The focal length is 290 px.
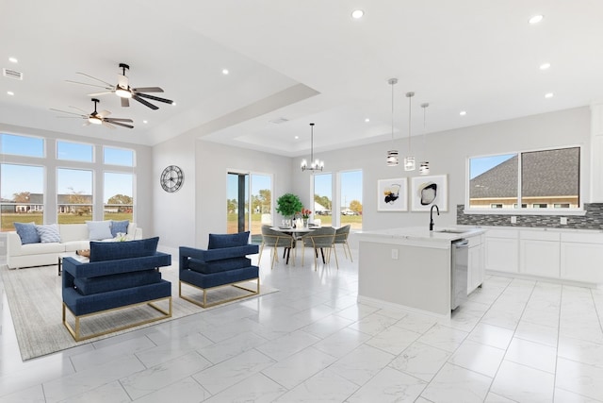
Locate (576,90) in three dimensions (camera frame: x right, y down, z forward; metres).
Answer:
(3.92, -1.59, 4.19)

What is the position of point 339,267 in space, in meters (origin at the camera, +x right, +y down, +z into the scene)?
(0.79, 1.36, 6.07)

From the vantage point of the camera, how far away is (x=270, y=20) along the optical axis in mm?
2688

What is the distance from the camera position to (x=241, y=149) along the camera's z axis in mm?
8180

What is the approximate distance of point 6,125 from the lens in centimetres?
676

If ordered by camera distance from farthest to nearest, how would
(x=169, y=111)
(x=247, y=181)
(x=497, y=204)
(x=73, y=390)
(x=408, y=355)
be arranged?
(x=247, y=181) → (x=169, y=111) → (x=497, y=204) → (x=408, y=355) → (x=73, y=390)

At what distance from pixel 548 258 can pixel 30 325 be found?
716cm

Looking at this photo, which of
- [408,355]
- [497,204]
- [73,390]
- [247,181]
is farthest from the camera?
[247,181]

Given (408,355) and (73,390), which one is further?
(408,355)

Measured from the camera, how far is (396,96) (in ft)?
14.9

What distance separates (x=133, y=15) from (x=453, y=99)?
4.52m

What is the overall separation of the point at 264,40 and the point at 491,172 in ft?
17.0

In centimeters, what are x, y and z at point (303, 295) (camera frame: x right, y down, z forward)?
(3, 132, 411)

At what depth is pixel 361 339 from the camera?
2.78 m

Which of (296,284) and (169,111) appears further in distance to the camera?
(169,111)

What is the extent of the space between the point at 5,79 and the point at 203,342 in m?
5.95

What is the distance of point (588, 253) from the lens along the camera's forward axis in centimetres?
454

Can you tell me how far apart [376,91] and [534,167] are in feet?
11.6

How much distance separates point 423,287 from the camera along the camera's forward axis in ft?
11.1

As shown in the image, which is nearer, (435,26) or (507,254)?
(435,26)

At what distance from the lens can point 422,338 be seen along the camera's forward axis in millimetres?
2824

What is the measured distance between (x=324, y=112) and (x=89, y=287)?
16.1ft

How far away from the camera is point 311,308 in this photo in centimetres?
362
